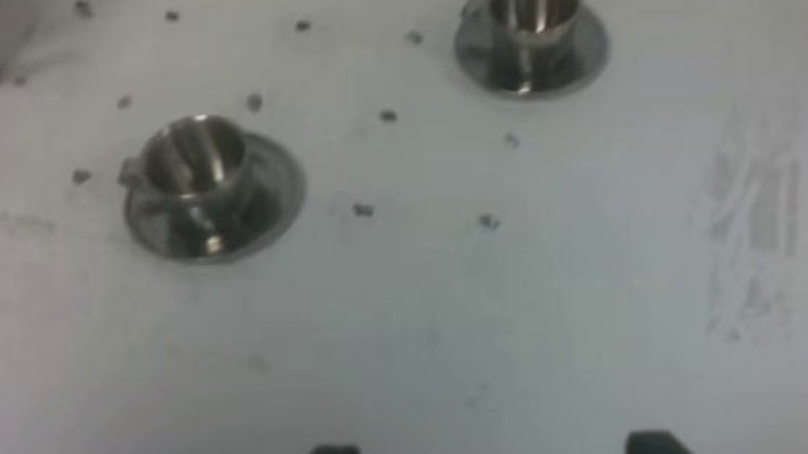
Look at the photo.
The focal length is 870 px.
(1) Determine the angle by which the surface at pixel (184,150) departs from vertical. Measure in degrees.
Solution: 44
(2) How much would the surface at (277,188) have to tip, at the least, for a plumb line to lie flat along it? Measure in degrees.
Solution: 64
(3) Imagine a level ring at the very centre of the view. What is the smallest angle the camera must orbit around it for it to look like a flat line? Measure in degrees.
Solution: 51
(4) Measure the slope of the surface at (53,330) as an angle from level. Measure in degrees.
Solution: 0
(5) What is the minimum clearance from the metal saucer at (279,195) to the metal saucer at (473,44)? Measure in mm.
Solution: 121
